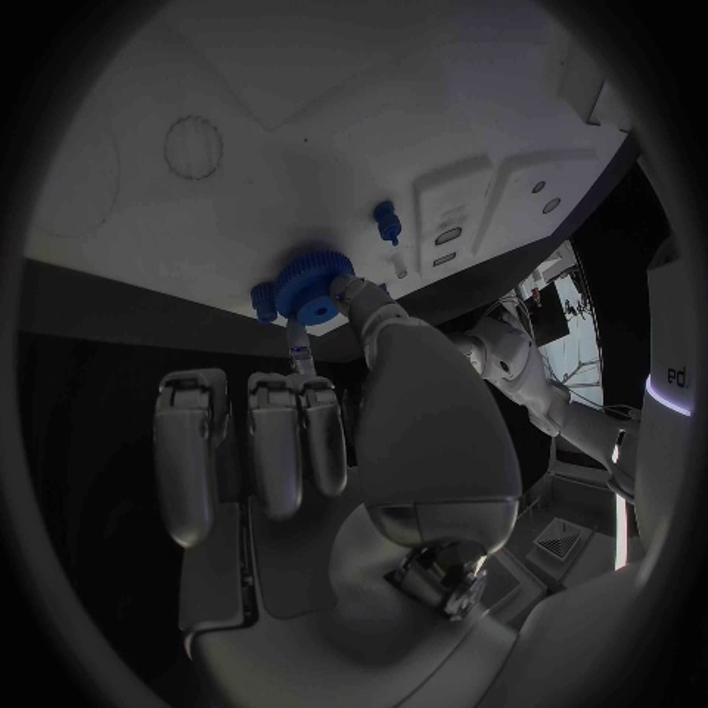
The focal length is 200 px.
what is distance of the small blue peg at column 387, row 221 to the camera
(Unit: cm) approximately 11.0 cm
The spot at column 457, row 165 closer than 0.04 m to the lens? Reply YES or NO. NO
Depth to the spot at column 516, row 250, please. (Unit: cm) approximately 21.6 cm
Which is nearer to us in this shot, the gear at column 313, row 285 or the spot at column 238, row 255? the spot at column 238, row 255
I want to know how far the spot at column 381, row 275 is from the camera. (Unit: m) approximately 0.199 m
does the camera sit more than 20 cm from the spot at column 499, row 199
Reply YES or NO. NO
